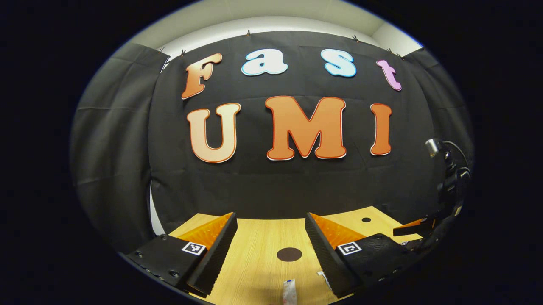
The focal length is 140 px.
The range from the camera to pixel (298, 58) is 21.2 inches.
Seen from the camera, the coaster near (289, 253) lies at a depth of 13.0 inches.
The segment joining the coaster near (289, 253) and pixel (214, 131) has a length of 25.5 inches.
From the viewpoint of this photo, pixel (347, 190) is 21.2 inches away.
